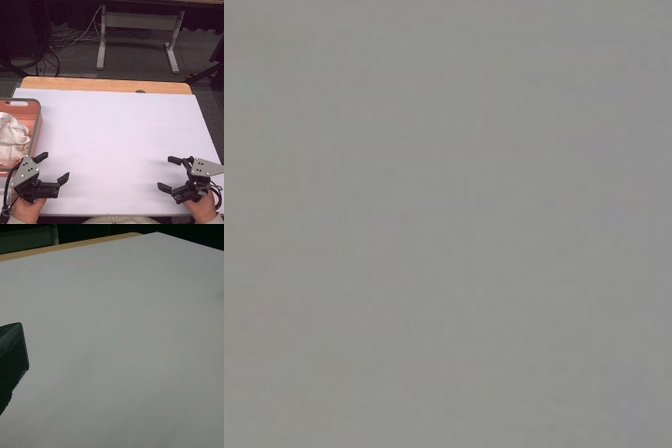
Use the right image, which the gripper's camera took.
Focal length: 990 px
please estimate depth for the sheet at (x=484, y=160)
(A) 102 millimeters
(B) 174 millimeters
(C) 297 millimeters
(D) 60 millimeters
C
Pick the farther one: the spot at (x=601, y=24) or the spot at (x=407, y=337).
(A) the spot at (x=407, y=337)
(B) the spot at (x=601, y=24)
B
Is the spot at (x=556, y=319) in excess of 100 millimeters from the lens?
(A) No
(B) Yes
B
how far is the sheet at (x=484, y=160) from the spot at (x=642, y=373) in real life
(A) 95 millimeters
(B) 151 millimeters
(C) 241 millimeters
A
